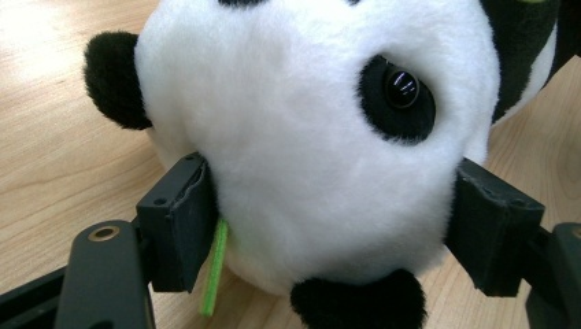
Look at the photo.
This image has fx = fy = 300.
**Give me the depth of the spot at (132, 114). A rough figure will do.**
10 cm

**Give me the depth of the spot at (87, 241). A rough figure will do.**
6 cm

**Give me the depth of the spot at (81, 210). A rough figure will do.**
12 cm

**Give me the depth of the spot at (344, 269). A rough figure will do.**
8 cm

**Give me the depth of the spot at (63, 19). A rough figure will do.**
18 cm

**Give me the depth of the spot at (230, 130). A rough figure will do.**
9 cm

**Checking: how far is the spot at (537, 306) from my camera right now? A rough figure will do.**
6 cm

